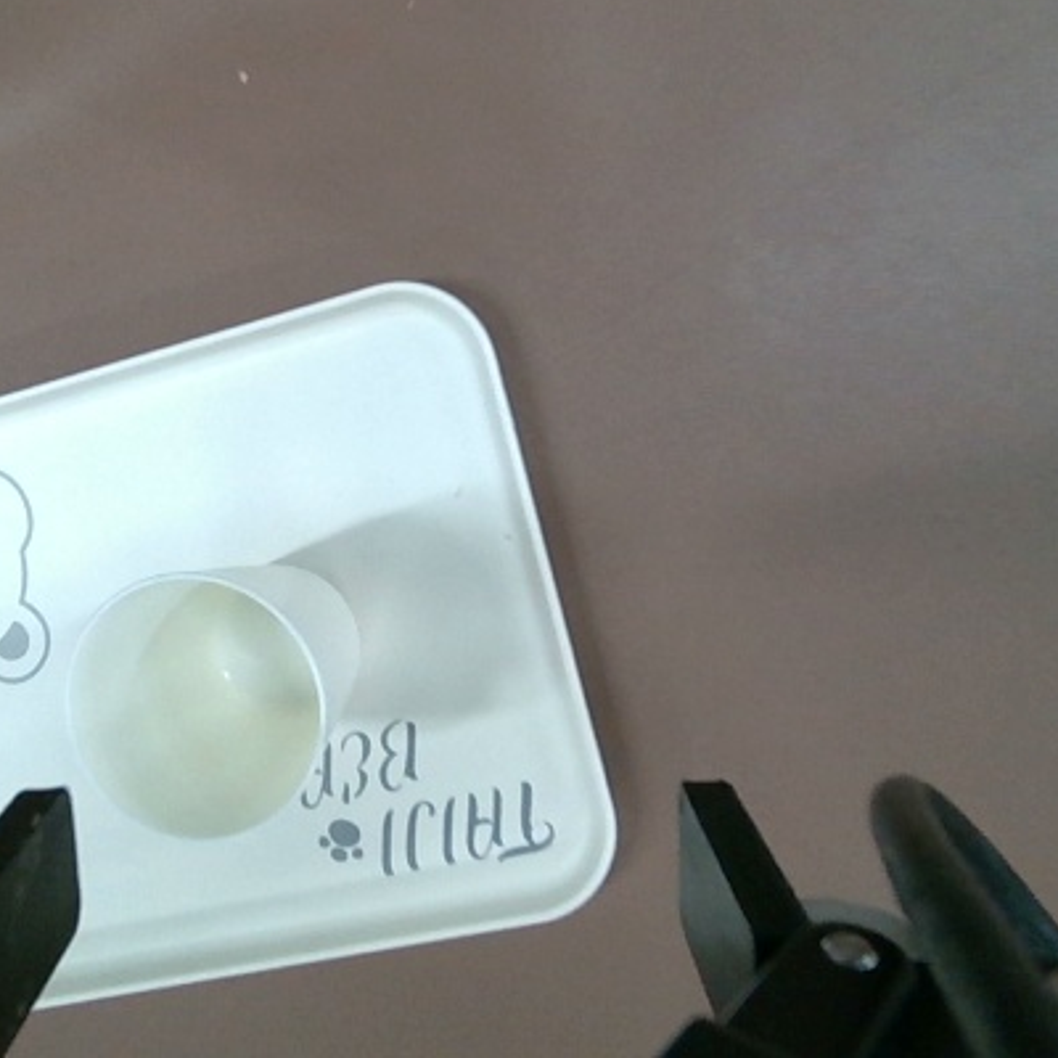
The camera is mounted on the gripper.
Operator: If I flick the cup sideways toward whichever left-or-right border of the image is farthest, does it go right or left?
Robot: Right
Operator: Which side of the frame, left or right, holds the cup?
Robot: Left
